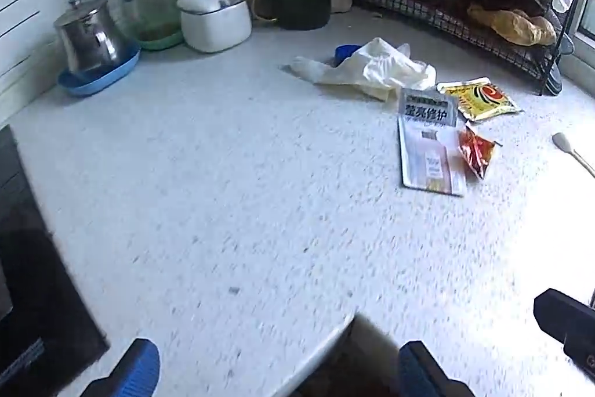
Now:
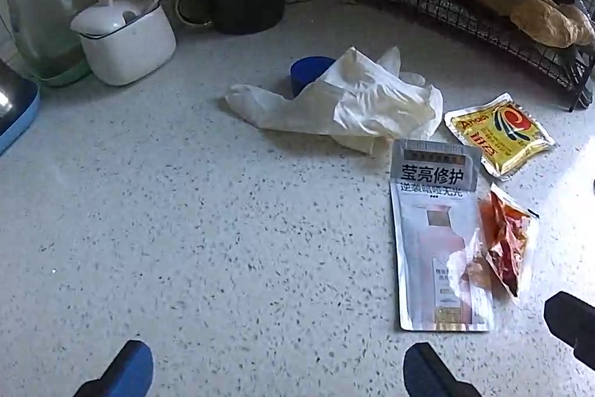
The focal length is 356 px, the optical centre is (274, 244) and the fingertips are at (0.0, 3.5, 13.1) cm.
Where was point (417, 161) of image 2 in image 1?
[415, 103]
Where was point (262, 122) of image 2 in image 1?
[315, 79]
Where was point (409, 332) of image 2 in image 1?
[408, 188]
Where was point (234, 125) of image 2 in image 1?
[294, 81]
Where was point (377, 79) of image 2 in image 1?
[392, 54]
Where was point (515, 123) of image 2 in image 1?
[489, 94]
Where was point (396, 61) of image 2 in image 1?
[407, 51]
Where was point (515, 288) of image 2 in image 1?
[482, 175]
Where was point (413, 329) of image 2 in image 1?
[411, 186]
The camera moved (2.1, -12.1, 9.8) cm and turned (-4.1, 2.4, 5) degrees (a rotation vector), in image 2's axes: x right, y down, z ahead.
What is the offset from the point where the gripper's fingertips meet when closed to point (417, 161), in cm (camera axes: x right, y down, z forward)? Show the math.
In image 1: (415, 103)
Lens distortion: too large to triangulate
Estimated depth: about 21.2 cm
Right of the camera: about 9.2 cm
Down from the camera: about -5.4 cm
From the fingertips = (right, down, depth) - fingertips = (9.2, -5.4, 21.2) - (0.0, 3.5, 13.1) = (9.2, -8.9, 8.1) cm
Between the fingers? no
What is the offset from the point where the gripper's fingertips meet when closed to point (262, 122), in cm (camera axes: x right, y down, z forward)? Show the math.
In image 1: (315, 79)
Lens distortion: too large to triangulate
Estimated depth: about 25.6 cm
Right of the camera: about -0.9 cm
Down from the camera: about -9.1 cm
From the fingertips = (right, down, depth) - fingertips = (-0.9, -9.1, 25.6) - (0.0, 3.5, 13.1) = (-0.9, -12.6, 12.5) cm
Between the fingers? no
